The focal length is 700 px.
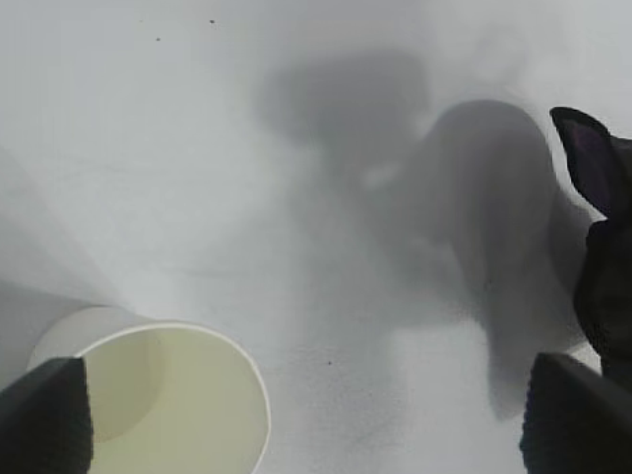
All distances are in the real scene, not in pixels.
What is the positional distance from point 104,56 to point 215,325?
11.3 cm

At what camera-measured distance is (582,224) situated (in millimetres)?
386

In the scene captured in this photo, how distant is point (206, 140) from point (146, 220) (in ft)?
0.131

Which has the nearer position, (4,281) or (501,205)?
(4,281)

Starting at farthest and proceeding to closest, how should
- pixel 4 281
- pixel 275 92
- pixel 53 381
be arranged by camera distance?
pixel 275 92
pixel 4 281
pixel 53 381

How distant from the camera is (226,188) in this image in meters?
0.285

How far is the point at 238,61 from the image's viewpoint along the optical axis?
0.932 feet

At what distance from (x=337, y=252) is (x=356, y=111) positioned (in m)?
0.064

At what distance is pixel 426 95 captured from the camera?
33.1cm

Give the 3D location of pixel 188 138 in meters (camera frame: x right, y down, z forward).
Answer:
(-0.050, -0.039, 0.276)

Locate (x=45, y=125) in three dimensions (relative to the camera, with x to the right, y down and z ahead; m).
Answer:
(-0.096, -0.040, 0.250)

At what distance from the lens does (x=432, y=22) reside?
0.329m

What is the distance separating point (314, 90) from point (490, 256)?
0.420ft

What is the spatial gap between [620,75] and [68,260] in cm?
30.8

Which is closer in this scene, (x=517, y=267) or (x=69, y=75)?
(x=69, y=75)

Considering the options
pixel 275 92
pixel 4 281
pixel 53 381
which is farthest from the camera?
pixel 275 92

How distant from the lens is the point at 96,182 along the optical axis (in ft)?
0.853

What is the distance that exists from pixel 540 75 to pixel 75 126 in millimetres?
235

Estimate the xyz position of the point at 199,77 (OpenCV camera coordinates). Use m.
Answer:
(-0.046, -0.063, 0.277)

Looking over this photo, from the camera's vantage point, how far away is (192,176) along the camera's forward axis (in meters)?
0.278

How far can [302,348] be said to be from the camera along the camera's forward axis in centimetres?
30.8

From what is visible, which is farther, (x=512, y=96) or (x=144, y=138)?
(x=512, y=96)

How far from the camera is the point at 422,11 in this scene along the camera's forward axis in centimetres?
32.6
